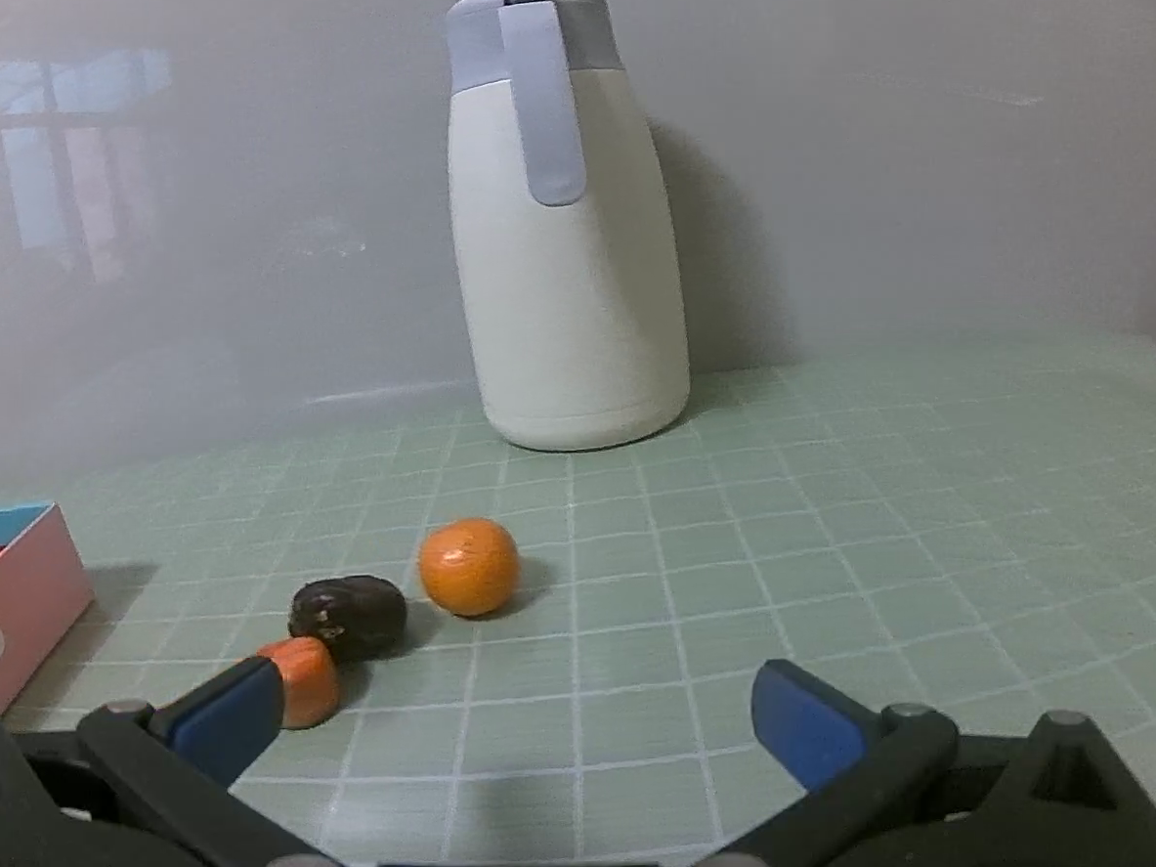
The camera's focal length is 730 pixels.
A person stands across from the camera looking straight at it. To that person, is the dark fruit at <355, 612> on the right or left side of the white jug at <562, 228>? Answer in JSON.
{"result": "right"}
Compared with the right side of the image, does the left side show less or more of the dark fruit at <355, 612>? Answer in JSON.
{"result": "more"}
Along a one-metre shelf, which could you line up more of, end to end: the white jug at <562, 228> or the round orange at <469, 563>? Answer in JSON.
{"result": "the round orange"}
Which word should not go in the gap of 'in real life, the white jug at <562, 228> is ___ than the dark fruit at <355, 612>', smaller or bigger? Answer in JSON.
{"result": "smaller"}
